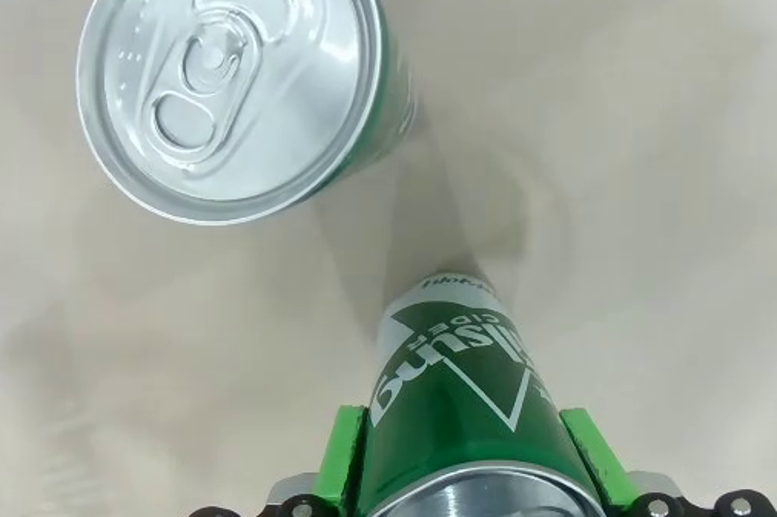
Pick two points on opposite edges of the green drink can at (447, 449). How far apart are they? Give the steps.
Physical size ≈ 4.6 cm
Opposite edges: (364, 449), (576, 449)
Size in the image = 576 - 364 = 212 px
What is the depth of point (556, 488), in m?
0.097
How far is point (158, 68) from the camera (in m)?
0.077
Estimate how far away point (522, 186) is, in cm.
21.0
